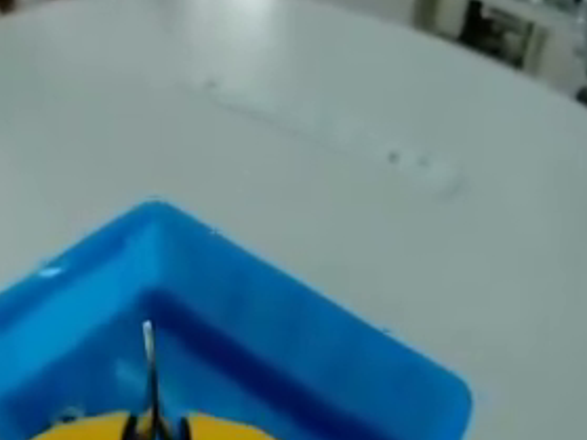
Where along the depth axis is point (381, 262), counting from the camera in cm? 28.3
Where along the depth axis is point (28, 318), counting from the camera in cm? 15.6
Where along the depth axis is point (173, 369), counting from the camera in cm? 19.2
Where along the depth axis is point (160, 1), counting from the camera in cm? 72.9
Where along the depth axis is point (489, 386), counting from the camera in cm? 22.4
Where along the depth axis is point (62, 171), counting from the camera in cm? 29.1
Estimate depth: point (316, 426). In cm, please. 18.6
